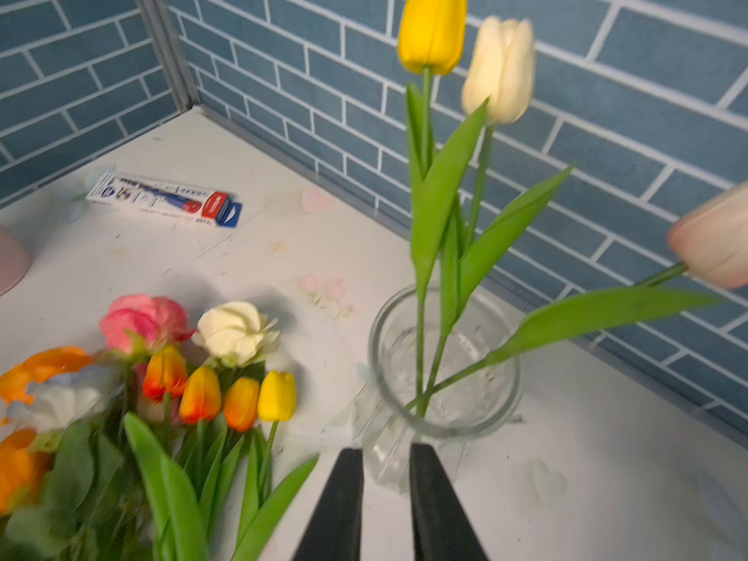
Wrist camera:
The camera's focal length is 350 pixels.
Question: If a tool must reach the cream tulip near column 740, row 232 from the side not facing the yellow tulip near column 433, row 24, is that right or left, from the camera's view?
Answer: right

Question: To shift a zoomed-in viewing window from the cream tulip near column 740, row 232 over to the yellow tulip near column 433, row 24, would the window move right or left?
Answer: left

